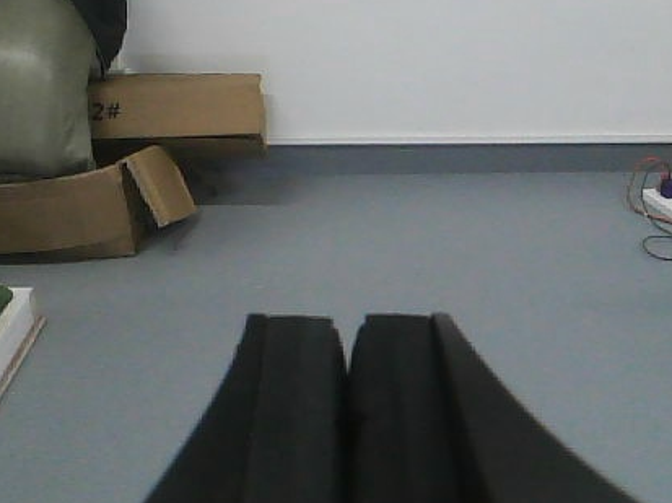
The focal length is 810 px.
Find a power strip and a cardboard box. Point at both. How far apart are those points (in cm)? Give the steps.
Power strip: at (658, 202), depth ≈ 234.0 cm
Cardboard box: at (209, 116), depth ≈ 222.4 cm
Difference across the image ≈ 129.8 cm
Depth difference = 234.0 - 222.4 = 11.6 cm
Distance = √(difference across the image² + depth difference²) = √(129.8² + 11.6²) = 130.3 cm
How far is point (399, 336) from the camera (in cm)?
12.4
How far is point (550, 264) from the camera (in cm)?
204.0
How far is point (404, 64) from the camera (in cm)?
247.6
